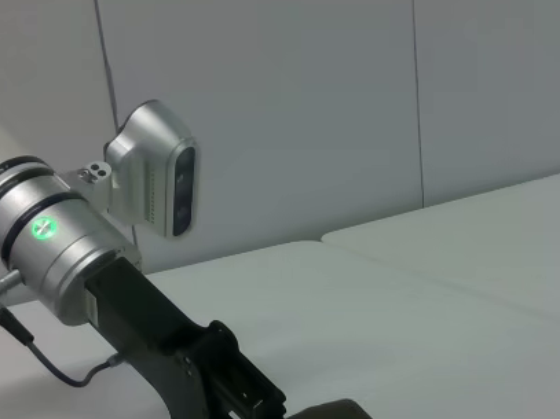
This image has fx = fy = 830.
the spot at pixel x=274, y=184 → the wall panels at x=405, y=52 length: 238 mm
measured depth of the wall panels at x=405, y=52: 1042 mm
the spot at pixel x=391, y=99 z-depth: 1044 mm
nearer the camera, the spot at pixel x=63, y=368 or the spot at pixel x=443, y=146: the spot at pixel x=63, y=368
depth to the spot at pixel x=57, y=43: 845 mm
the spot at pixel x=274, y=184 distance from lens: 986 mm
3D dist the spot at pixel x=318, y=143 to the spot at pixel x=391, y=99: 116 mm
